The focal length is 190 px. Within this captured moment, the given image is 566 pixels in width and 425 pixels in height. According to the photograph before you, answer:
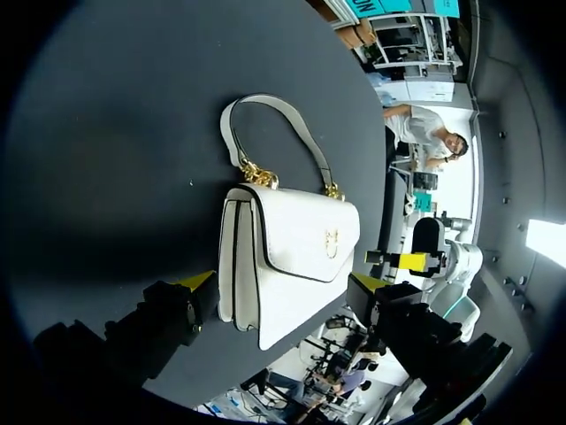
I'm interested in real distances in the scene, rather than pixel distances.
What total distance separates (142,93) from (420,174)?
5.111 m

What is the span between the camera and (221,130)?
14.1cm

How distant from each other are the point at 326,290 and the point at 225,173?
175 mm

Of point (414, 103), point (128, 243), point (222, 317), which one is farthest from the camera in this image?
point (414, 103)

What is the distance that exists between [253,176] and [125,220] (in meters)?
0.109

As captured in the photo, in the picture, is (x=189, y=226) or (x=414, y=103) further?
(x=414, y=103)

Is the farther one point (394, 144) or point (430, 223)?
point (394, 144)

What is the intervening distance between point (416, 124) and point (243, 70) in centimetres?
175.4

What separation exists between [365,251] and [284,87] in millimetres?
512

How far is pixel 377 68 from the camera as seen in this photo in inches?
97.32

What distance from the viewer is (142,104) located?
89 millimetres

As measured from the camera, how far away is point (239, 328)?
14.0 cm

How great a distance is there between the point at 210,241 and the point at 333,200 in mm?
150

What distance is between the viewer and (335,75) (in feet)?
0.936

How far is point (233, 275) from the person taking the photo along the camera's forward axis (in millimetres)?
141

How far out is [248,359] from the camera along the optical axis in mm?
198

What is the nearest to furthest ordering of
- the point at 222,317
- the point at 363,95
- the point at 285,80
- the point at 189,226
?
the point at 189,226 < the point at 222,317 < the point at 285,80 < the point at 363,95

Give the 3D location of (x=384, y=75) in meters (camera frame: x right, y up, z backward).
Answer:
(1.950, 2.590, -2.500)

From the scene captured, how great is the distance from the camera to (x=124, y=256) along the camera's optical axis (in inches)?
3.68

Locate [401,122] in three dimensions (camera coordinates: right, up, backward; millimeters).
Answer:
(1049, 780, -1284)

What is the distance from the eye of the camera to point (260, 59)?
0.516 ft

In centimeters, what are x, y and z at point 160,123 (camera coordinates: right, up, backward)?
(-8.8, 6.3, -10.3)

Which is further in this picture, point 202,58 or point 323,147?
point 323,147
